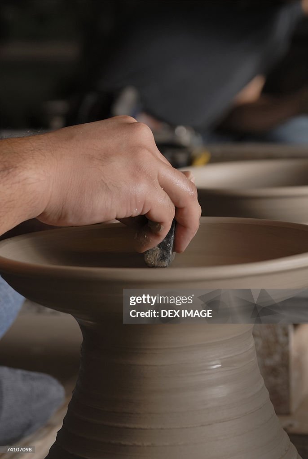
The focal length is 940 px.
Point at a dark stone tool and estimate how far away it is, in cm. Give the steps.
Location: (161, 251)
Edge pixels: (151, 267), (175, 221)
Span in the image = sqrt((175 - 151)^2 + (267 - 221)^2) = 52 px
True span: about 3.7 cm
Depth = focal length * true span / span in the image = 940 * 3.7 / 52 = 66.9 cm
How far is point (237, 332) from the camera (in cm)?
63.9
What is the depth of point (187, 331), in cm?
61.5
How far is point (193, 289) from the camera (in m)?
0.579
